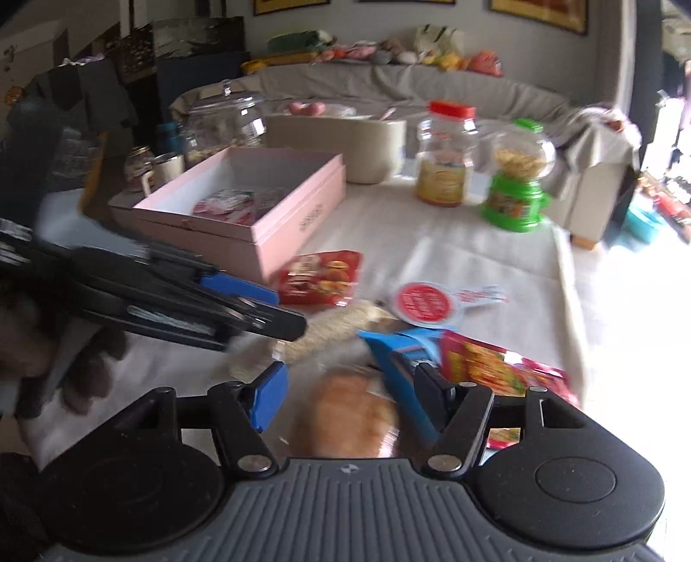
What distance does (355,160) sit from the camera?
461 millimetres

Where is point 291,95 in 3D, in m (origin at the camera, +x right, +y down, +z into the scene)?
(-0.441, -1.472, 2.054)

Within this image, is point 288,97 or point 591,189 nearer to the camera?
point 591,189

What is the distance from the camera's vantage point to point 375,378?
0.20m

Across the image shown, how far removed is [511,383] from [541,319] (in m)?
0.11

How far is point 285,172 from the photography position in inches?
17.27

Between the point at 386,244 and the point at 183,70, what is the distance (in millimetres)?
2285

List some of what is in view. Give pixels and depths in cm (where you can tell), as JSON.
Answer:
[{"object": "green candy dispenser", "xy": [516, 177], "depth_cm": 37.0}, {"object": "beige container", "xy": [346, 143], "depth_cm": 44.9}, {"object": "red-lidded jar", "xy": [447, 156], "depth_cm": 40.4}, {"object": "clear-wrapped bun", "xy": [350, 415]}, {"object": "glass jar", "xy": [225, 121]}, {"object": "pink box", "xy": [259, 203], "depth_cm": 42.0}]

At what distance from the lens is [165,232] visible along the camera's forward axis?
323 millimetres

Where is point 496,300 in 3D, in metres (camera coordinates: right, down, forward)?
(0.145, 0.007, 0.296)

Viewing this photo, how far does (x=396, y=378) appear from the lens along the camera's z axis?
0.638ft

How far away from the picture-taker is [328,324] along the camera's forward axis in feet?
0.85

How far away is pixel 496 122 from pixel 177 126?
155.1 centimetres

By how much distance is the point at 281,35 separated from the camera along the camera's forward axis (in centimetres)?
179.9

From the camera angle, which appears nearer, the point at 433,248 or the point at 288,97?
the point at 433,248

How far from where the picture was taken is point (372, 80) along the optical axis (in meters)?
1.82

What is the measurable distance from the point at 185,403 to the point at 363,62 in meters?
2.32

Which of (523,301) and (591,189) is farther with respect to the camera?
(591,189)
